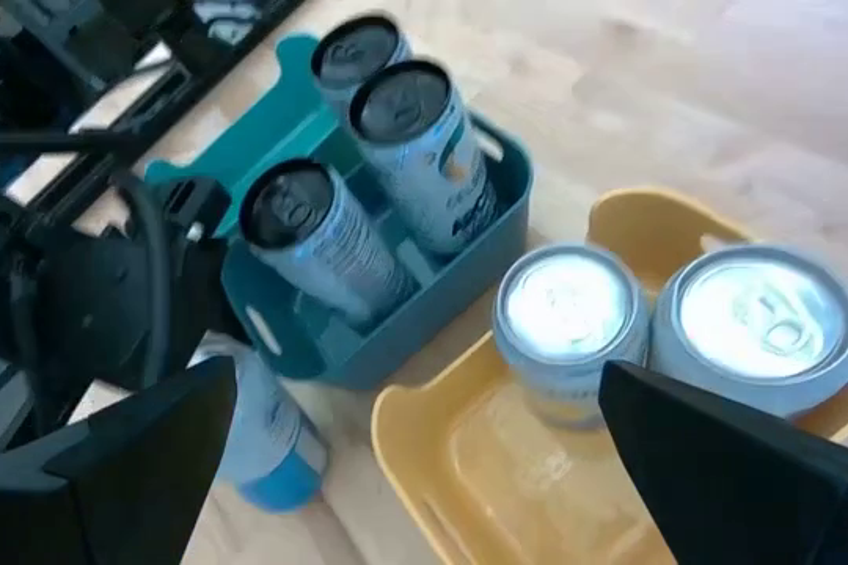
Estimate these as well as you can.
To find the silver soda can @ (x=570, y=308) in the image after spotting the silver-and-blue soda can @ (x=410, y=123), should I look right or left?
right
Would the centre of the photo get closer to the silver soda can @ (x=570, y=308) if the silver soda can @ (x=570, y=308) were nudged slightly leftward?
yes
